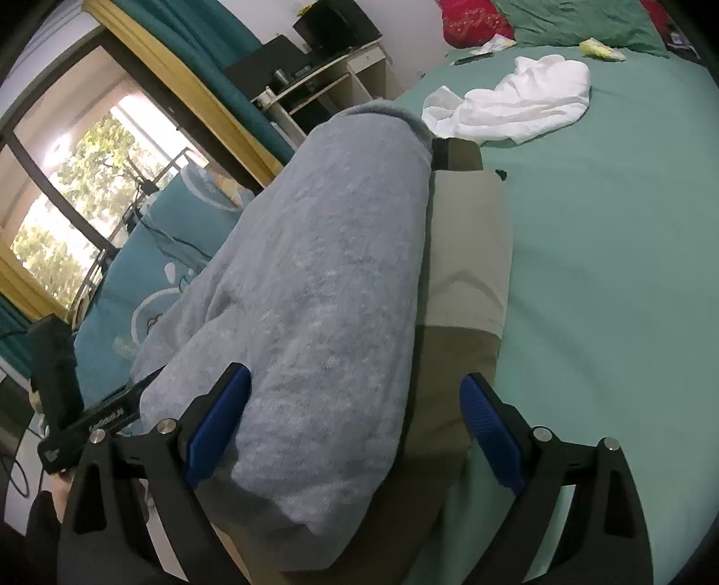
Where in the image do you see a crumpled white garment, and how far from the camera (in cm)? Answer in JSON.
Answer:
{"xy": [517, 107], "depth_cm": 26.4}

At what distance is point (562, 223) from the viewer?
0.154 m

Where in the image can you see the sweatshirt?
[324, 287]

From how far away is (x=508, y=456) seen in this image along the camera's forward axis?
64 millimetres

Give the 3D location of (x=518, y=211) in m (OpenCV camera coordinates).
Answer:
(0.126, -0.072, 0.184)

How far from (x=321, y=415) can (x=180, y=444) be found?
4.6 centimetres

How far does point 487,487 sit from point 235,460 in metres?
0.110

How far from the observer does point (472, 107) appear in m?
0.310

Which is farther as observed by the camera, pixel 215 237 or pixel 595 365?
pixel 215 237

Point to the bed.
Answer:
(607,251)

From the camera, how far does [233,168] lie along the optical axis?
1212 mm

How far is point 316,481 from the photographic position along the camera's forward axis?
0.075 metres

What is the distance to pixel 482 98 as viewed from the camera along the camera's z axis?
0.976ft

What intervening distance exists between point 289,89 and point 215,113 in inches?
15.41

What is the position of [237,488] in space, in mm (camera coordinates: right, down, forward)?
(-40, 62, 72)

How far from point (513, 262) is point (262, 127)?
138.4cm

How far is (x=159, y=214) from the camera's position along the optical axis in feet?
2.186

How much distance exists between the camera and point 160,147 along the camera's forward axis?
2.085 meters

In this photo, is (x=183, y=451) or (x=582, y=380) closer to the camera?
(x=183, y=451)

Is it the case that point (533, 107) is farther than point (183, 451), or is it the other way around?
point (533, 107)
